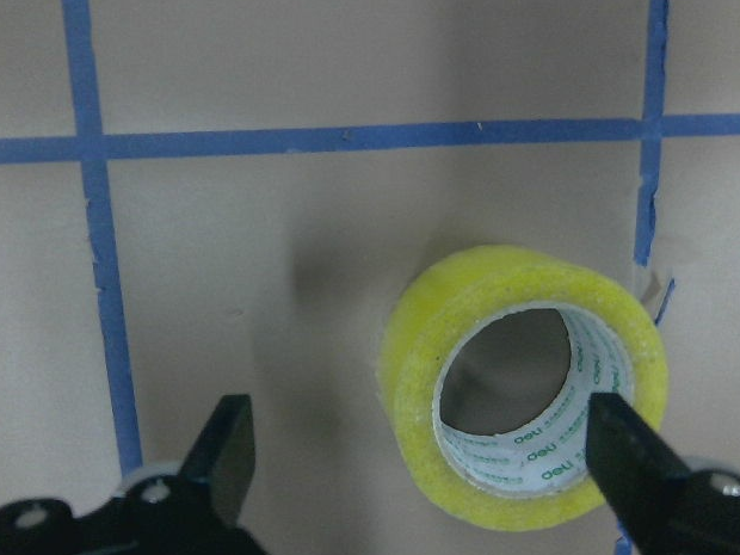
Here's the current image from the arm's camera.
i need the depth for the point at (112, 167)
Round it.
21 cm, roughly.
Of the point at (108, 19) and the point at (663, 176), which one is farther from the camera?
The point at (663, 176), by depth.
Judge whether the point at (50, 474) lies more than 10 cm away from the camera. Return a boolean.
True
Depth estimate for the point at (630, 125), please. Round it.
Estimated at 23 cm.
